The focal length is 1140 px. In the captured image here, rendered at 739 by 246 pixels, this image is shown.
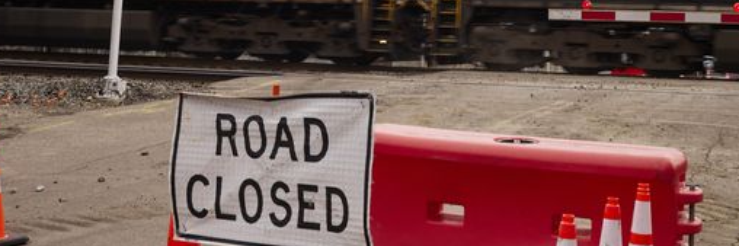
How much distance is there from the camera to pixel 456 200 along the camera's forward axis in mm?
5808

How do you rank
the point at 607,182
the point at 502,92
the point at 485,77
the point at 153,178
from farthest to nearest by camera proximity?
the point at 485,77 → the point at 502,92 → the point at 153,178 → the point at 607,182

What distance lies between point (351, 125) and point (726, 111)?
31.6ft

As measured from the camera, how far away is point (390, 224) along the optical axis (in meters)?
5.98

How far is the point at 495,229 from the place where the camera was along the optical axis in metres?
5.69

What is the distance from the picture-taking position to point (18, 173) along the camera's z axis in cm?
972

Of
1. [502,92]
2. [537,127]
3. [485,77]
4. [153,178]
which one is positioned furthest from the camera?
[485,77]

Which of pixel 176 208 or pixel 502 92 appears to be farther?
pixel 502 92

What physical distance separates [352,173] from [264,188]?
1.56ft

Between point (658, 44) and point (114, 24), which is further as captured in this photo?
point (658, 44)

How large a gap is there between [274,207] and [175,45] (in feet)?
61.1

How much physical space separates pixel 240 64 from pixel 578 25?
627cm

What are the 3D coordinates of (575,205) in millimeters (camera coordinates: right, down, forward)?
(988, 397, 5444)

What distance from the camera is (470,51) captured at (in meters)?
20.6

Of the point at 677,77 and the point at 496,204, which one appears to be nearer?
the point at 496,204

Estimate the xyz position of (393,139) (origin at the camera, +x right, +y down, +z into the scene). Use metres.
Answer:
(0.13, 0.08, 5.90)

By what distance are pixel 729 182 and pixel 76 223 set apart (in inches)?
198

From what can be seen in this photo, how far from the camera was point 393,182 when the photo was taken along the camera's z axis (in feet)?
19.5

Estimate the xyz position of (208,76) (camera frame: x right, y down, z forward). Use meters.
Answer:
(-2.56, -0.75, 18.30)

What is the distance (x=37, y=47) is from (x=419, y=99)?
43.5 feet

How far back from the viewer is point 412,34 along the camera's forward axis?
22.4 meters

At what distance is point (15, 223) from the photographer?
764 cm

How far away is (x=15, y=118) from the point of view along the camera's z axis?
13658 millimetres
